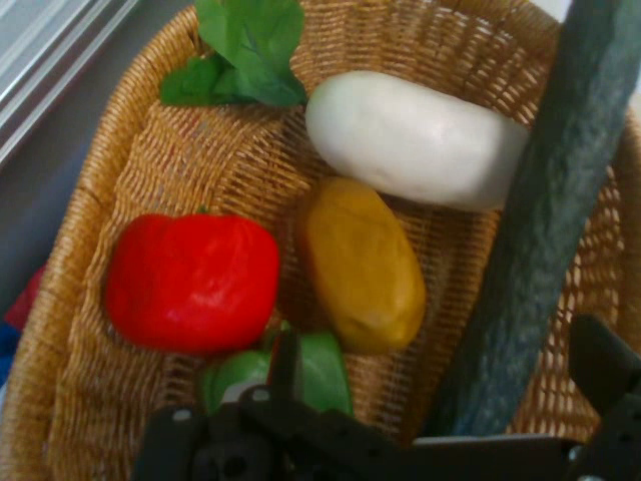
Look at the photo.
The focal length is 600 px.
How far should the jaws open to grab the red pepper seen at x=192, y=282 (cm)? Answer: 7.7 cm
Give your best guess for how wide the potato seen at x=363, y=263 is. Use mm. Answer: 49 mm
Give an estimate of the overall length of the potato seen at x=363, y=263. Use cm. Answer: 9.1 cm
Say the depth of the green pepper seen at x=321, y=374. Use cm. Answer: 26.7 cm
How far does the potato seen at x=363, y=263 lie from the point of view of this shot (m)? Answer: 0.276 m
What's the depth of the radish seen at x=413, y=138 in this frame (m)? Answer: 0.303 m
